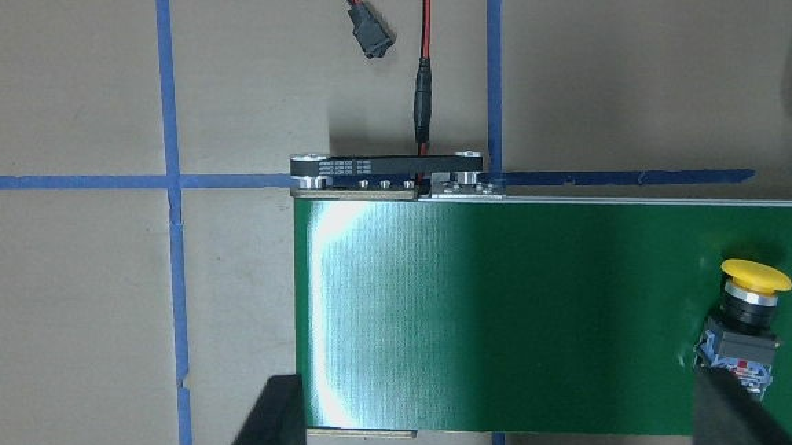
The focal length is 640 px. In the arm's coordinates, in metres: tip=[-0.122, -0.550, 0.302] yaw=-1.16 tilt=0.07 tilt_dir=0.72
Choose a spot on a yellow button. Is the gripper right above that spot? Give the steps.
Yellow button: at (759, 278)
Where the gripper would land: (475, 230)
Error right in the picture: about 0.166 m
Error up in the picture: about -0.028 m
Picture right, in the arm's axes = (cos(yaw), sin(yaw)) = (cos(-1.16), sin(-1.16)) = (0.399, -0.917)
Picture up, in the arm's axes = (-sin(yaw), cos(yaw)) = (0.917, 0.399)
Move = error right * picture right + error up * picture up = 0.166 * (0.399, -0.917) + (-0.028) * (0.917, 0.399) = (0.041, -0.163) m
Target = tip + move = (-0.122, -0.550) + (0.041, -0.163) = (-0.081, -0.713) m
Distance to move = sqrt(0.041^2 + (-0.163)^2) = 0.168 m
Lined up (within 0.02 m)? 0.168 >= 0.02, so no
